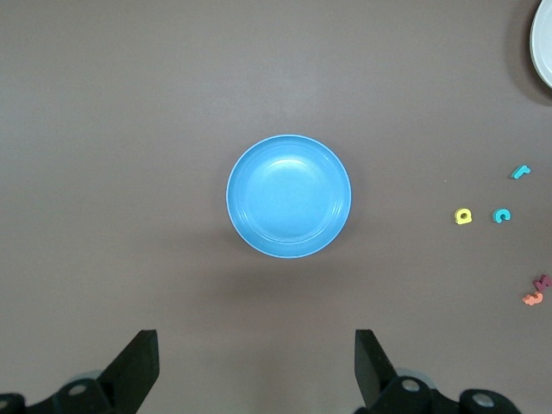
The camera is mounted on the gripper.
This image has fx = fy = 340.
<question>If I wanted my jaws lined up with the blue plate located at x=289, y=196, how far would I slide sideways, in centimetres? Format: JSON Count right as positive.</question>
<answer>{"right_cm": 2.7}</answer>
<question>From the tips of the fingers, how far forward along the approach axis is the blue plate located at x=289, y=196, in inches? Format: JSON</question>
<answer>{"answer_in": 15.3}</answer>
